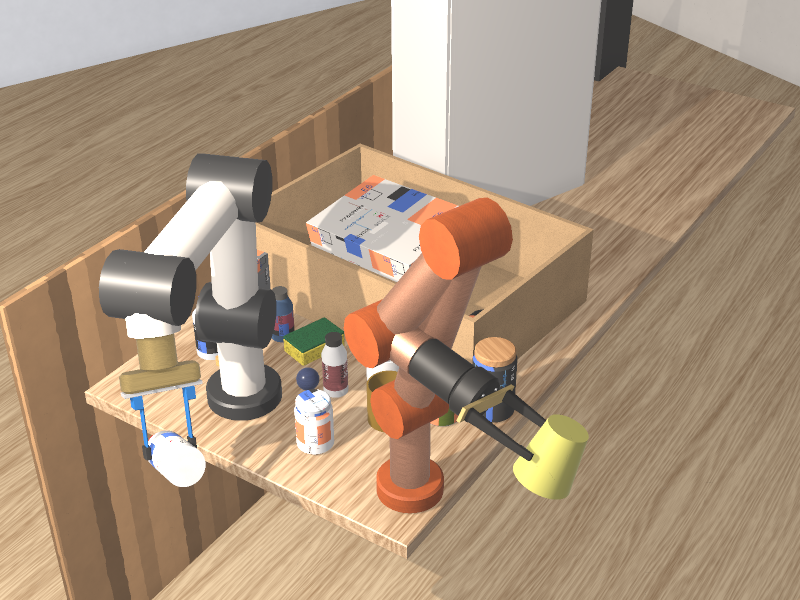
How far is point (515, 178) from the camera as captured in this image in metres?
2.65

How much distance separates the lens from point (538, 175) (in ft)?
8.84

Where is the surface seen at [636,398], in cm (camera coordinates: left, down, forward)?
(-70.4, 29.3, 350.9)

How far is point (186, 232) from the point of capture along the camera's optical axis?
1808 mm

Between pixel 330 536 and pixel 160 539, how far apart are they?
45.4cm

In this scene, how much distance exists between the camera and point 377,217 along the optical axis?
2318 mm

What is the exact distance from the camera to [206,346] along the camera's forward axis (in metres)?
2.23

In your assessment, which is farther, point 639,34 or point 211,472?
point 639,34

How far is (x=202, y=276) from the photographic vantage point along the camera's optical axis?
2650mm

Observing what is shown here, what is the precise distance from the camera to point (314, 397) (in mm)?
1994

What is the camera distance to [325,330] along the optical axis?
2.26 m

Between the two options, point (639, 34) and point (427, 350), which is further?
point (639, 34)

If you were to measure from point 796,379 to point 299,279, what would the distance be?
75.16 inches

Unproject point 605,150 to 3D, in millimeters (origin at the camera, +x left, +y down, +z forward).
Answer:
(-515, -375, 2953)

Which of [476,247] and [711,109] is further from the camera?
[711,109]

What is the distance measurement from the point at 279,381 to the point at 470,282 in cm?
65.3

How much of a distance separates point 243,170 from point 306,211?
651 millimetres
